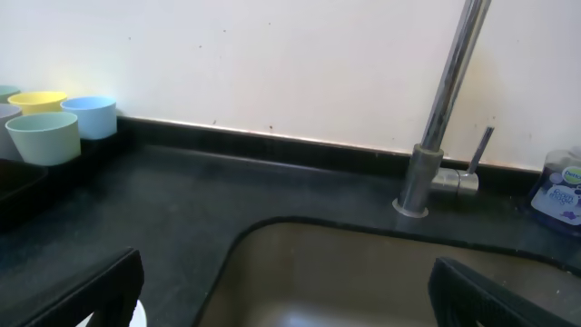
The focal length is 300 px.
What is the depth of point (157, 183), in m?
0.438
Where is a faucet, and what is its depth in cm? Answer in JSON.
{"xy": [427, 176], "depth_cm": 38.0}
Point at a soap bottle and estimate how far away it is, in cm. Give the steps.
Location: (556, 193)
Opposite edges: (554, 151), (554, 228)
Apparent size = 228 − 151 = 77 px
True size ≈ 10.7 cm
Depth = focal length × true size ÷ apparent size = 300 × 10.7 ÷ 77 = 41.7 cm
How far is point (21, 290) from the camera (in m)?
0.266
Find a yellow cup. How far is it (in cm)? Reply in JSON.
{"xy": [37, 103], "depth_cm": 45.4}
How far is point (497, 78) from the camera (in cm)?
42.3
